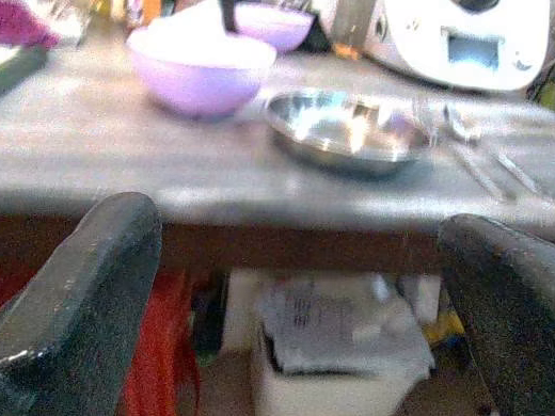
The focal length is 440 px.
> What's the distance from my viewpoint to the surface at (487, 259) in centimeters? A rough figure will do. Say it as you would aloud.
eight centimetres
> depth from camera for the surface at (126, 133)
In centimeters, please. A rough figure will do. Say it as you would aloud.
thirty-seven centimetres
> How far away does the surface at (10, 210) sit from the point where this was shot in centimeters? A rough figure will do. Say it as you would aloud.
twenty-nine centimetres
